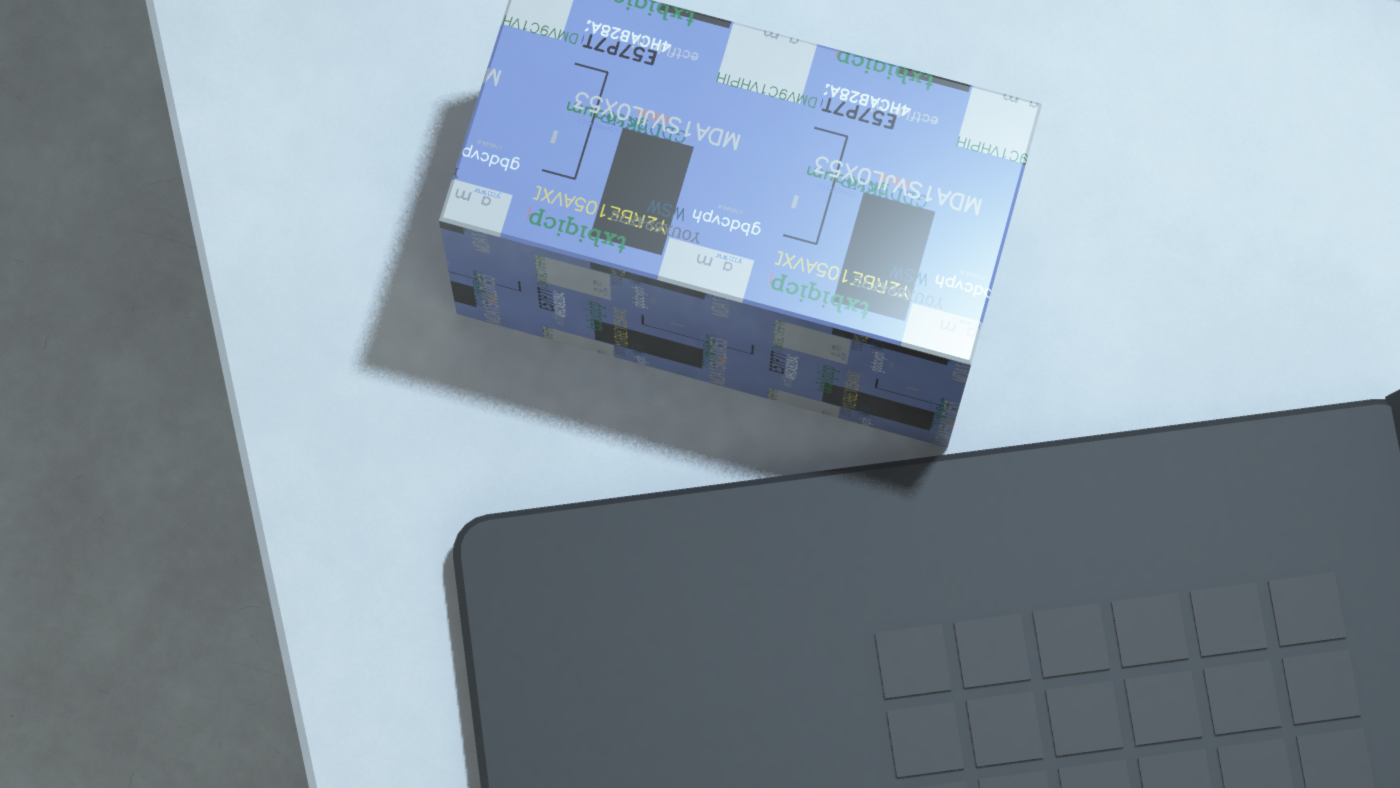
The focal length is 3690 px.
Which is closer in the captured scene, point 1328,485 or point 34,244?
point 1328,485

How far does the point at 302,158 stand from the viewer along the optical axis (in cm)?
92.1

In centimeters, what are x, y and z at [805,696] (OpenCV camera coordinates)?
(2.5, 7.2, 87.3)

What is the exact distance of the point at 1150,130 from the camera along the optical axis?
92.5 centimetres

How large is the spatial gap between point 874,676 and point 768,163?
0.127m

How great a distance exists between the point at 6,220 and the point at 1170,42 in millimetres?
821

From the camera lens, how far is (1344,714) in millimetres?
872

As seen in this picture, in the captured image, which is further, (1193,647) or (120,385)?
(120,385)

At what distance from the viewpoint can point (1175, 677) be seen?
874 millimetres

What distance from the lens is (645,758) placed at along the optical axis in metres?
0.869

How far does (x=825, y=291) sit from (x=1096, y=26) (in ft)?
0.459

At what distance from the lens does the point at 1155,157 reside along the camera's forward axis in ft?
3.029

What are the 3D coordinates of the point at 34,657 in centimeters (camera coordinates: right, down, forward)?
(-28.5, 11.3, 158.0)

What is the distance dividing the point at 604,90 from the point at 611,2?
0.022 meters

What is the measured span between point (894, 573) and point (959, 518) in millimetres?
21

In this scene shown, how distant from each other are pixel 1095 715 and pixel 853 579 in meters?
0.066

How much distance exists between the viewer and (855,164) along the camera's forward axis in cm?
84.3

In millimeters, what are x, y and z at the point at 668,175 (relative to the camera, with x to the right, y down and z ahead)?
(-7, -50, 842)

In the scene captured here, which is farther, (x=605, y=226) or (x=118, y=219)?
(x=118, y=219)

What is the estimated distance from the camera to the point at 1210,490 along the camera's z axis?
888mm

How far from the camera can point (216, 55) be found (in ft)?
3.046
